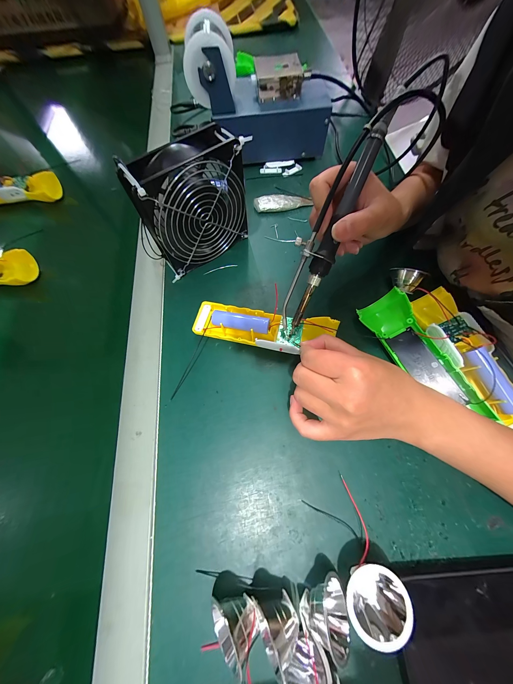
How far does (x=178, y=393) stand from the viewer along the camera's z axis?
24.5cm

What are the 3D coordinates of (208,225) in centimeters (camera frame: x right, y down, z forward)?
(-5.7, -14.1, 26.4)

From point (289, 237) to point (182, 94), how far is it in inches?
18.38

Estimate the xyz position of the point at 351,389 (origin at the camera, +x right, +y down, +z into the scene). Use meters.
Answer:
(0.067, 0.034, 0.156)

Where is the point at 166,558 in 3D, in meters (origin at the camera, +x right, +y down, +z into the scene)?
(-0.080, 0.192, 0.194)

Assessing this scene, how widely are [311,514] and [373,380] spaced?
14.4 cm

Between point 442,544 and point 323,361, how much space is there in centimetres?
19.6

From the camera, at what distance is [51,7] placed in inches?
19.75

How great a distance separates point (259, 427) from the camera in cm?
23.2

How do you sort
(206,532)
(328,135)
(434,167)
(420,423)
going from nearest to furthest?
(420,423), (206,532), (434,167), (328,135)

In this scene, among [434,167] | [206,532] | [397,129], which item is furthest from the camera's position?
[397,129]

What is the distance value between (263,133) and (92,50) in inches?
24.69

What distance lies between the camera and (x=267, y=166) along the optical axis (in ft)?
1.23

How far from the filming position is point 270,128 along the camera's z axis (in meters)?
0.33

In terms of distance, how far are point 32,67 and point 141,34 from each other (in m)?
0.30

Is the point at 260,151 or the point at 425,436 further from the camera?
the point at 260,151

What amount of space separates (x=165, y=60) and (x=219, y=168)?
60.3 cm

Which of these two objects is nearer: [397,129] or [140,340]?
[140,340]

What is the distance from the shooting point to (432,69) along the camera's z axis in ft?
1.49

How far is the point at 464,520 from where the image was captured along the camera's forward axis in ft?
0.64

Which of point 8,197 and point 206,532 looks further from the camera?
point 8,197

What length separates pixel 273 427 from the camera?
9.10 inches

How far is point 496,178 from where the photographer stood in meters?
0.19
